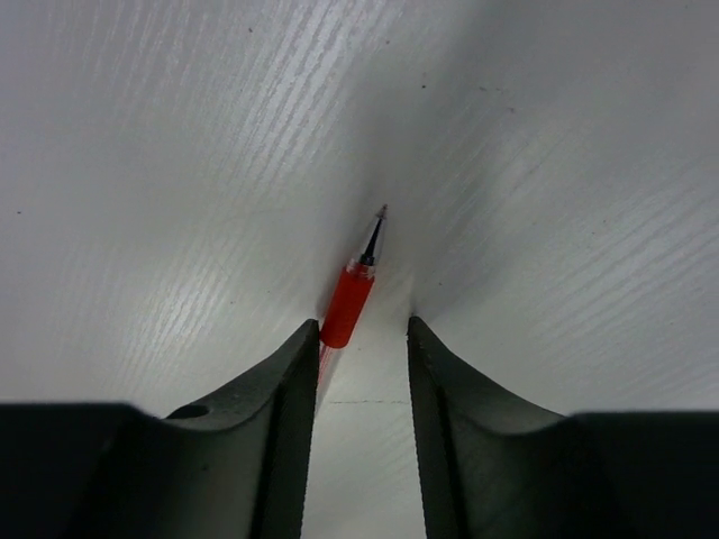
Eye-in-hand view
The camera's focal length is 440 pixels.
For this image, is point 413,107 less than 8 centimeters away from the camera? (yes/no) no
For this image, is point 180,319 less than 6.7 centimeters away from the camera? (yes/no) no
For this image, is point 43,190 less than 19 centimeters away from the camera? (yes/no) yes
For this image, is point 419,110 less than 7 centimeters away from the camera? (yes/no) no
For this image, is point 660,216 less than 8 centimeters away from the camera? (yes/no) no
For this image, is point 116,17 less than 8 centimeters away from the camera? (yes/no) no
